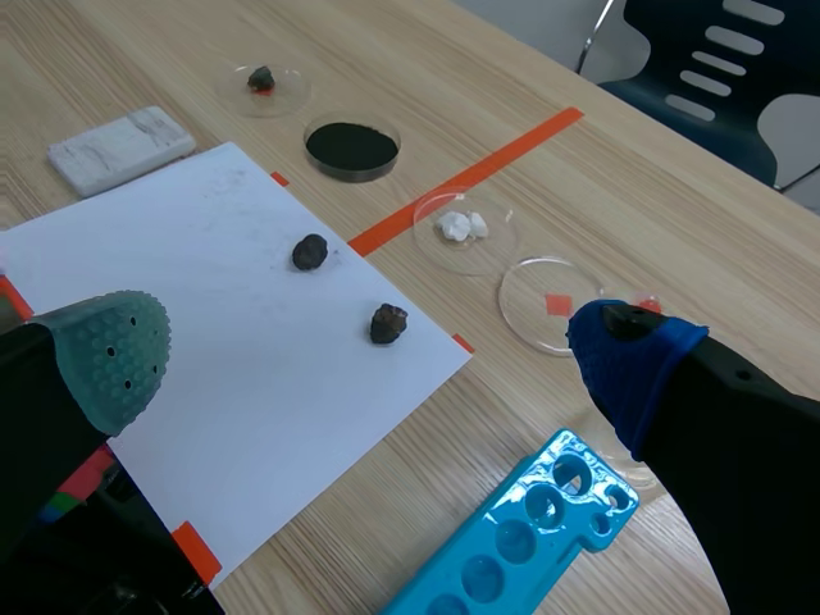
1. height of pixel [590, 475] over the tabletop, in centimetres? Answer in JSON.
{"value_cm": 7.4}
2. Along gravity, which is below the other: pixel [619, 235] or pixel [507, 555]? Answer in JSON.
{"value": "pixel [619, 235]"}
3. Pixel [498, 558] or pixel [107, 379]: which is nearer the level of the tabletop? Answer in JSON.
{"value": "pixel [498, 558]"}
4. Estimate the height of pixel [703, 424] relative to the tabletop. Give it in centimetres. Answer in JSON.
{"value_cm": 23.9}
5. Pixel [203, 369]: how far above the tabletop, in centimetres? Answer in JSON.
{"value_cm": 0.0}
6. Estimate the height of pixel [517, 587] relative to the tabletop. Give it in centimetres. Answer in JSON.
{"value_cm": 6.6}
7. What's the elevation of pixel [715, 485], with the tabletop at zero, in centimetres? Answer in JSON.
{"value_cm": 23.6}
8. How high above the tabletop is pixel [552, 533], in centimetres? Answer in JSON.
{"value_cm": 7.2}
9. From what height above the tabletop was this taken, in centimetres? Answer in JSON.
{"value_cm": 30.9}
